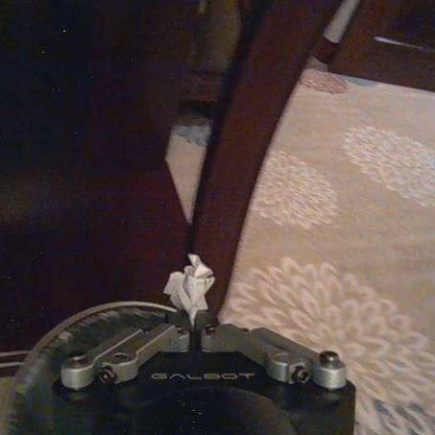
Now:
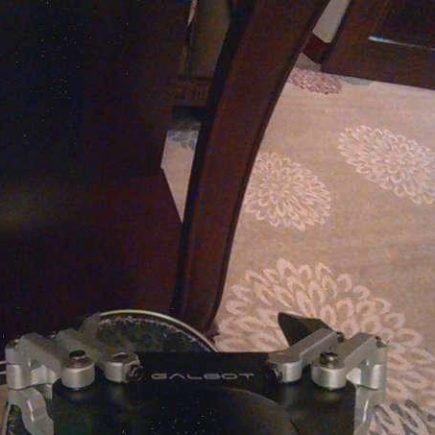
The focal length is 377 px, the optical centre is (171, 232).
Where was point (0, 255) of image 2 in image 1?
[0, 245]
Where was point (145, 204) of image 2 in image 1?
[149, 197]
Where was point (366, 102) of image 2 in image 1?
[372, 103]
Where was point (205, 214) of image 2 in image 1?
[215, 206]
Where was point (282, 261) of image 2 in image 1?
[287, 260]
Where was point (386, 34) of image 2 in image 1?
[393, 35]
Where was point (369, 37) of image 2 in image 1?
[375, 38]
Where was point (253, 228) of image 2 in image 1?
[258, 225]
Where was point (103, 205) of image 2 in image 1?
[106, 198]
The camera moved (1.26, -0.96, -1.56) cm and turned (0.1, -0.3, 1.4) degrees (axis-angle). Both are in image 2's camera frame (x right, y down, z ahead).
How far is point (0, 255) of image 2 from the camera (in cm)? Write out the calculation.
In image 1: (0, 245)
Lens distortion: small
With the camera's turn undone = (0, 245) rotated by (-0.1, 0.3, -1.4) degrees = (3, 250)
Shift in y = 250 - 255 = -5 px, too small to triangulate
Depth by eye ~ 65.1 cm
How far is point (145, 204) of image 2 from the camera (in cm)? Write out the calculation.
In image 1: (149, 197)
Lens distortion: small
With the camera's turn undone = (149, 197) rotated by (-0.1, 0.3, -1.4) degrees = (150, 198)
Shift in y = 198 - 204 = -6 px, too small to triangulate
Depth by eye ~ 80.1 cm
